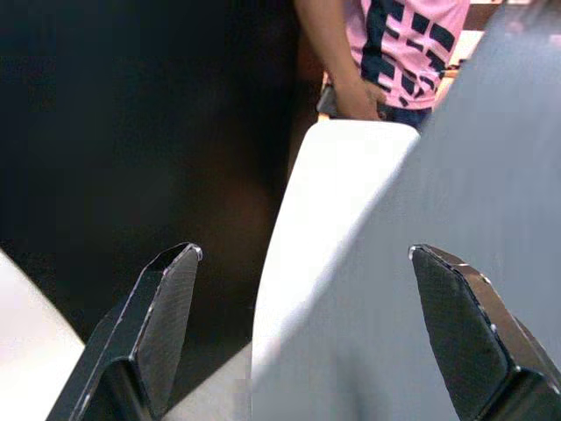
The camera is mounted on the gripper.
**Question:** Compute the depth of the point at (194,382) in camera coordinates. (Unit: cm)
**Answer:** 94.8 cm

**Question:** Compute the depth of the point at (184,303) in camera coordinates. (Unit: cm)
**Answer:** 9.9 cm

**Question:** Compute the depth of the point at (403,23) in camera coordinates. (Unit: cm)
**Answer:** 74.1 cm

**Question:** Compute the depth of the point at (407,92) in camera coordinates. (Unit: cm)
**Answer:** 81.1 cm

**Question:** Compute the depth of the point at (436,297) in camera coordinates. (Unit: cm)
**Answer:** 9.4 cm

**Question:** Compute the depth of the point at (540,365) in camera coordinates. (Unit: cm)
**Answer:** 6.6 cm

